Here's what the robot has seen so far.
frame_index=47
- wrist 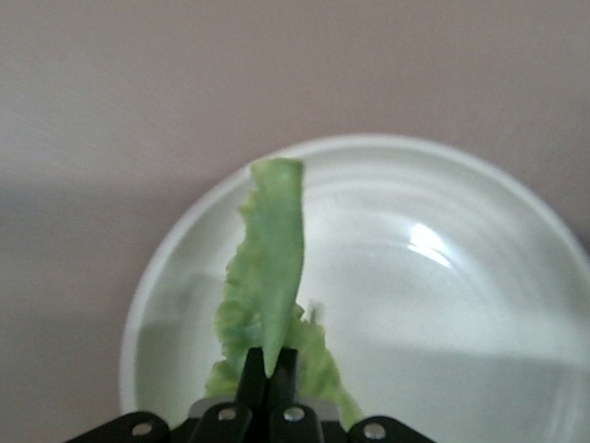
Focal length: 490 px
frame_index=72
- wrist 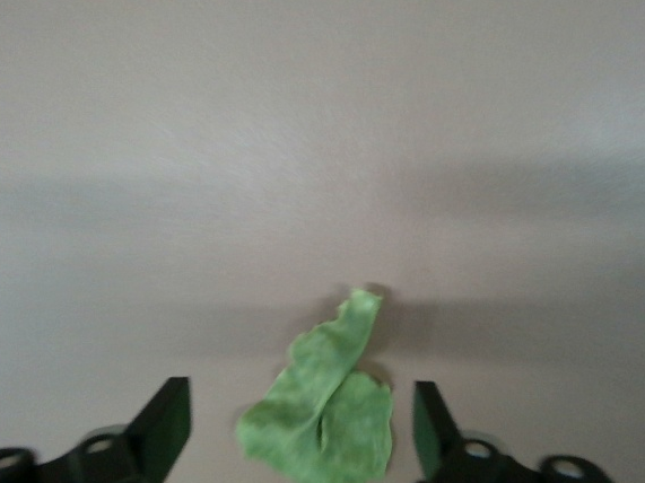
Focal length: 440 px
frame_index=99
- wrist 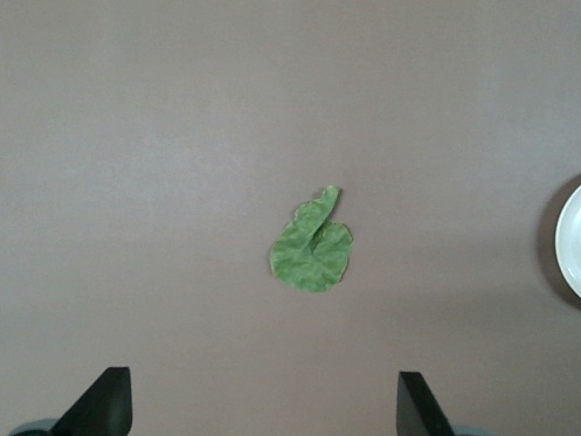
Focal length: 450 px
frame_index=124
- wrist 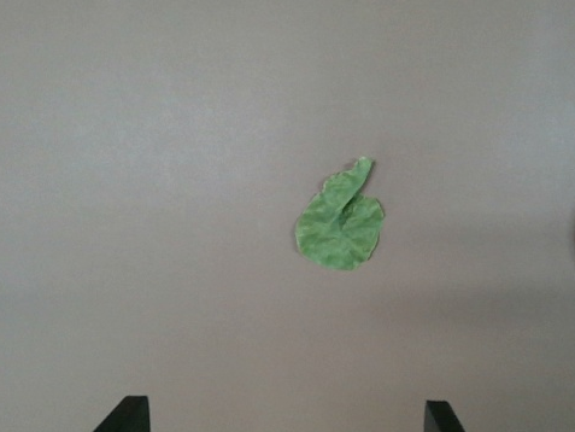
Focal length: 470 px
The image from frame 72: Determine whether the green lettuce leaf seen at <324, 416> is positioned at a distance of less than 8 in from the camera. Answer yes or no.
no

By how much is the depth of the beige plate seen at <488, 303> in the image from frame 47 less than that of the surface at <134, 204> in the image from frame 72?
2.6 in

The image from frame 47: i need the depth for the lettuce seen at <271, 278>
5.9 in

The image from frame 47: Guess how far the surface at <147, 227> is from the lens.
8.9 in

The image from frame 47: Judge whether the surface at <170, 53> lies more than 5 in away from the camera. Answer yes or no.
yes

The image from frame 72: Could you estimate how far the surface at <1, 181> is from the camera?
11.5 in

